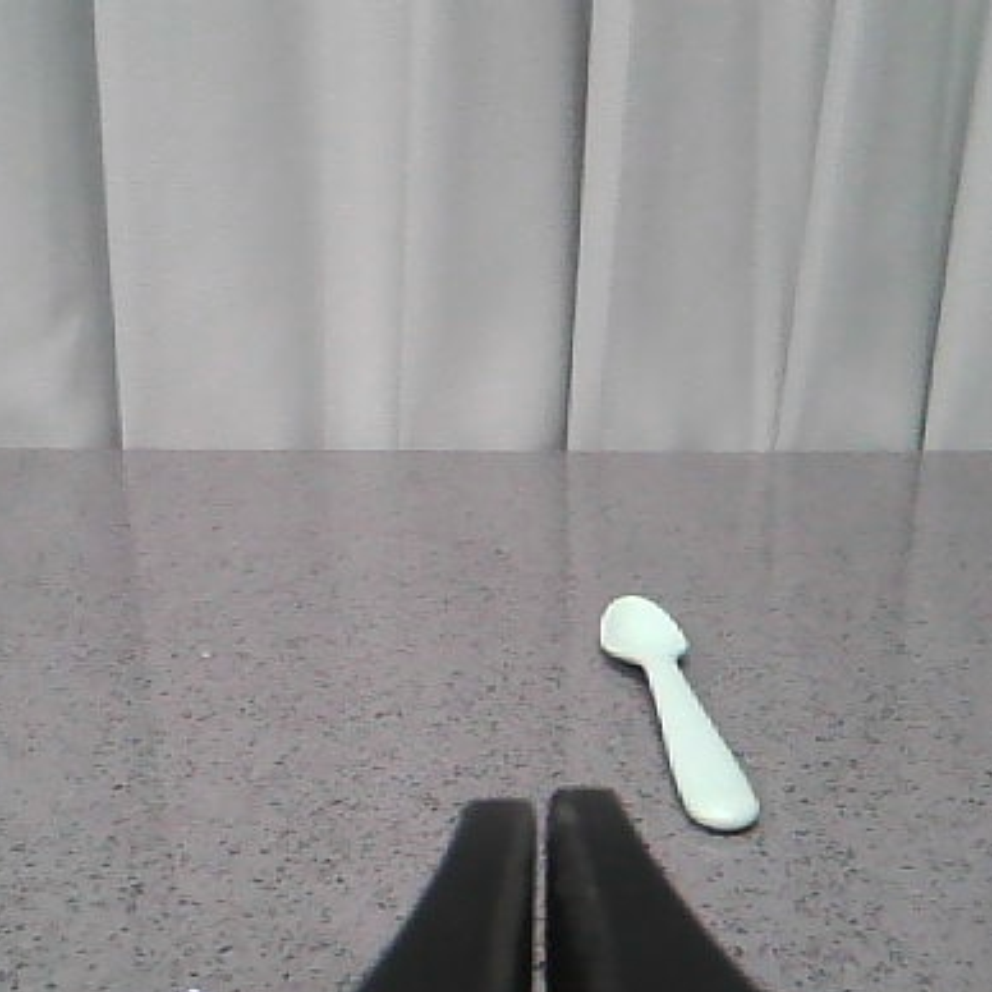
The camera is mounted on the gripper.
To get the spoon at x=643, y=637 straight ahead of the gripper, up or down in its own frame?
down
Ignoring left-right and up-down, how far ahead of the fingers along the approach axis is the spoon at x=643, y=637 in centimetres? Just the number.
33.4
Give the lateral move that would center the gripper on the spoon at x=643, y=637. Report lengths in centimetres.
right by 4.8
